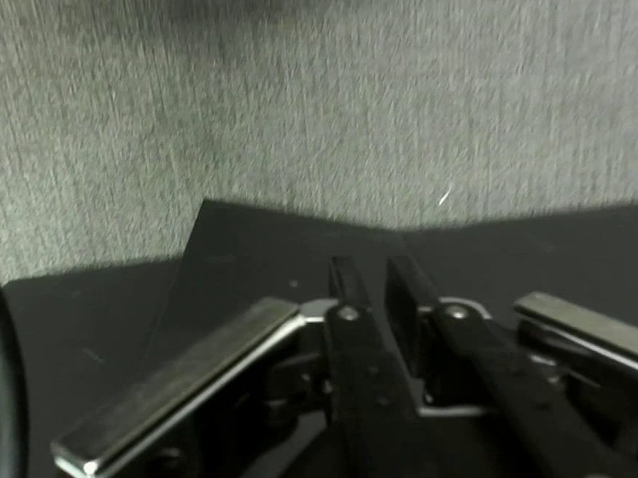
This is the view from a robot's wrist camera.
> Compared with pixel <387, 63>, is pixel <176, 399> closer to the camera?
yes
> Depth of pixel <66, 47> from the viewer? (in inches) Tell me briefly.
Close to 33.3in.
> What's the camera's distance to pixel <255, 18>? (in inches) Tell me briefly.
Looks like 33.5in.
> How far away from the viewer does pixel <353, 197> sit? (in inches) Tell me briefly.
Roughly 38.0in from the viewpoint.
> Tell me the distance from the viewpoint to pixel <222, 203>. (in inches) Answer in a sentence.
It's roughly 37.7in from the lens.
